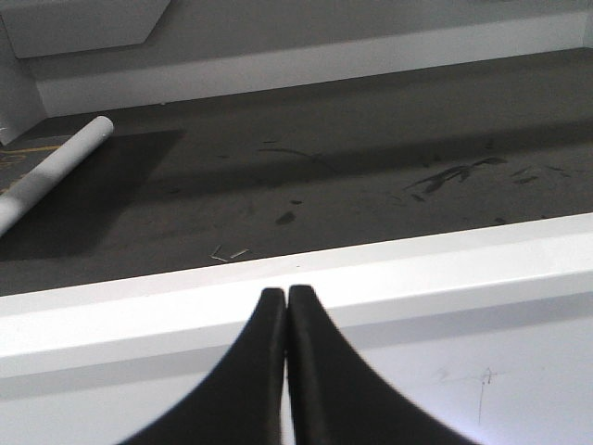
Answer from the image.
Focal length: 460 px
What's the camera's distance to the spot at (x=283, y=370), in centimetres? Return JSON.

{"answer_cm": 8.7}

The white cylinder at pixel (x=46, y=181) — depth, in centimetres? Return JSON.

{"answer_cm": 55.5}

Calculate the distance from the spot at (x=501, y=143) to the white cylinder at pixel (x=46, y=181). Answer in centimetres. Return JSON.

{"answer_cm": 55.8}

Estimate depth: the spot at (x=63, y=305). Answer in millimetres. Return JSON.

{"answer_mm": 335}

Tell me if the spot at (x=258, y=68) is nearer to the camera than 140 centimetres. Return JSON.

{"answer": true}

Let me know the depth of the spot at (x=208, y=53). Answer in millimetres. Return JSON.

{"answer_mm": 968}

